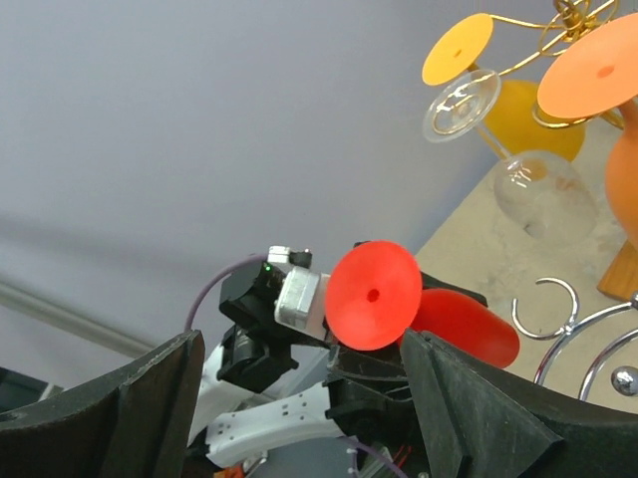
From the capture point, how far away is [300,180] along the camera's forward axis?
744 millimetres

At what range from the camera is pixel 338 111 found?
2.322 feet

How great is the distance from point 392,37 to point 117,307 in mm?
649

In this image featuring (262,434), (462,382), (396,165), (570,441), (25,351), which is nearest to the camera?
(570,441)

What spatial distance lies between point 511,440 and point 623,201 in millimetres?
290

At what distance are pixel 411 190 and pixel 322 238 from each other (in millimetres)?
187

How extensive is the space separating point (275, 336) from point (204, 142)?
36.1 centimetres

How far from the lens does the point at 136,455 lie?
0.103 m

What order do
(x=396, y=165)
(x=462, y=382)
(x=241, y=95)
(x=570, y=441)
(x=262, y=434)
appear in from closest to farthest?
(x=570, y=441)
(x=462, y=382)
(x=262, y=434)
(x=241, y=95)
(x=396, y=165)

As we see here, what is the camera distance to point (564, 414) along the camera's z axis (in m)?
0.075

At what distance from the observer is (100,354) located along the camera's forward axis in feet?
2.899

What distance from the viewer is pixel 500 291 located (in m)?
0.651

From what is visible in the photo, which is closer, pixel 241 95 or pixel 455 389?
pixel 455 389

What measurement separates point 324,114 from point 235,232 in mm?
251

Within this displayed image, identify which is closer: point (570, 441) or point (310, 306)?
point (570, 441)

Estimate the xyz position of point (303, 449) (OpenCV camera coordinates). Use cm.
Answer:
(-2.8, 38.7, 78.6)

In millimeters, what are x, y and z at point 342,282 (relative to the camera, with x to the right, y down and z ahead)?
(16, 30, 301)

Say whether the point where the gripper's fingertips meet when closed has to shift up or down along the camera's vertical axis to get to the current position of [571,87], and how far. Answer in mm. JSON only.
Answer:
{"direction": "up", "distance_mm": 130}

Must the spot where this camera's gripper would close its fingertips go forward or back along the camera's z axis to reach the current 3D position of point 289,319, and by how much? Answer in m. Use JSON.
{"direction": "forward", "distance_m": 0.207}

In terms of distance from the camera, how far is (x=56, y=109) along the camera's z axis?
59.7 centimetres

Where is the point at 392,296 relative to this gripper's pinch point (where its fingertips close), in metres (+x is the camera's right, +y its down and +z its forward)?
(0.052, -0.001, 0.131)

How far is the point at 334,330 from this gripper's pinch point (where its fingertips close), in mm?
153

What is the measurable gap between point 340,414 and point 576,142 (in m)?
0.422

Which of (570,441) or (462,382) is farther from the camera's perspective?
(462,382)

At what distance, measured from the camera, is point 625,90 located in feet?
0.768

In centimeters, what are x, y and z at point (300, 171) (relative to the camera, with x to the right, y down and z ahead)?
(-3.2, -11.4, 73.7)

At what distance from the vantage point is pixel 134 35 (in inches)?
23.01
